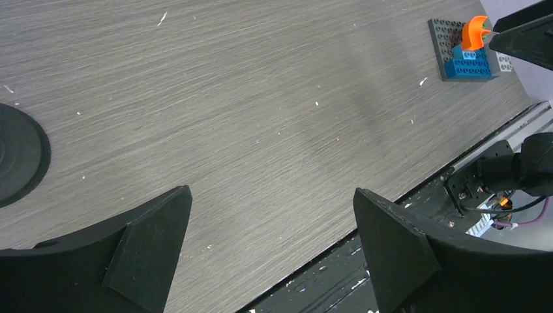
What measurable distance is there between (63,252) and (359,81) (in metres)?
0.462

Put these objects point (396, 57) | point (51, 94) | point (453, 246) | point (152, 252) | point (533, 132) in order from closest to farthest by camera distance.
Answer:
point (453, 246), point (152, 252), point (51, 94), point (396, 57), point (533, 132)

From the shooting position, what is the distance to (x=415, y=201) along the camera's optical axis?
45.8 centimetres

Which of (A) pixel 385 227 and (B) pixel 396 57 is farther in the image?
(B) pixel 396 57

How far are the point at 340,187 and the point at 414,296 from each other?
1.089ft

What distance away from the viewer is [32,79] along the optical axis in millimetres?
304

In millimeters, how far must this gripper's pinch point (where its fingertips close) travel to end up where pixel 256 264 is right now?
235

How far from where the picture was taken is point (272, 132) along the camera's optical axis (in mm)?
391

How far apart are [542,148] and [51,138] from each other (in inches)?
25.27

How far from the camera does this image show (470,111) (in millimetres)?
547

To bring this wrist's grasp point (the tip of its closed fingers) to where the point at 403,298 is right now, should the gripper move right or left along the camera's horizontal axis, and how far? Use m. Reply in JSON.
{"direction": "right", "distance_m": 0.045}

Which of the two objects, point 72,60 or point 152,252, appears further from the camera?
point 72,60

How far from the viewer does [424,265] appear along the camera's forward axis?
0.079 metres

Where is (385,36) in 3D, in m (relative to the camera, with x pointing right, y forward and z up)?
(0.195, 0.501, 0.215)

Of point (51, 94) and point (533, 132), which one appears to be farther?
point (533, 132)

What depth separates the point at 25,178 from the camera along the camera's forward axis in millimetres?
274

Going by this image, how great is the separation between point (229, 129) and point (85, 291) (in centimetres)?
31.2

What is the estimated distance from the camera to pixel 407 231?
3.55 inches

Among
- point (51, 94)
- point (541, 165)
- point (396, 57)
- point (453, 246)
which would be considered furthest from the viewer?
point (396, 57)

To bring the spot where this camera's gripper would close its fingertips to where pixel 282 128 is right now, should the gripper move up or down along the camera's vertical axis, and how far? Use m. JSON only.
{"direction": "up", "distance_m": 0.058}

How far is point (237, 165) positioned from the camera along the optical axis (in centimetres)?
36.6

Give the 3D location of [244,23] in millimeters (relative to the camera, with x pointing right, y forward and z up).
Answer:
(-46, 407, 193)

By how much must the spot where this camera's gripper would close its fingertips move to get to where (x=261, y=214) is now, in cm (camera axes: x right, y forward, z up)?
(-1.6, 21.6, -5.6)

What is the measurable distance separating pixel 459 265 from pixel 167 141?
0.330 meters

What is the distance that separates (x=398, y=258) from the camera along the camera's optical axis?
0.097 metres

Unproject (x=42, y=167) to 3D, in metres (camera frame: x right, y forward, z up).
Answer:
(-0.241, 0.287, -0.011)
